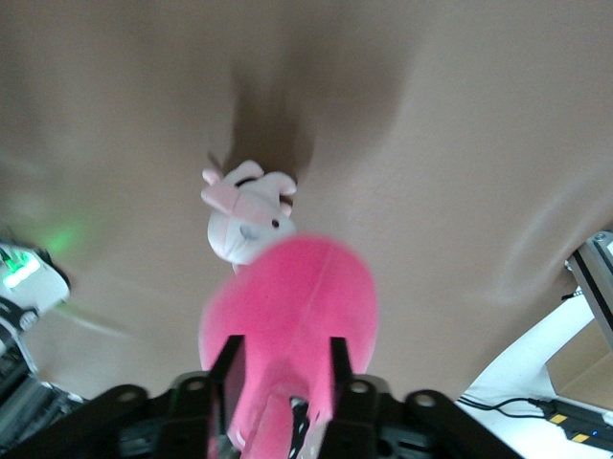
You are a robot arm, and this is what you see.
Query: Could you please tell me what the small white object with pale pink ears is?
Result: A stuffed animal toy
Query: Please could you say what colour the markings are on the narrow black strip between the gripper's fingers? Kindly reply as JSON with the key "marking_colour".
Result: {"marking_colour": "white"}
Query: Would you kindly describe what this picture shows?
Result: A black robot gripper is around a bright pink plush toy, with a smaller white and pale pink stuffed animal just beyond it on a plain beige surface, and parts of other equipment at the sides.
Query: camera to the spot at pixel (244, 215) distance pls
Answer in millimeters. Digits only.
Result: 474
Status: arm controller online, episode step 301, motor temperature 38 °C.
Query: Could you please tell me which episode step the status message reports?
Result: Step 301
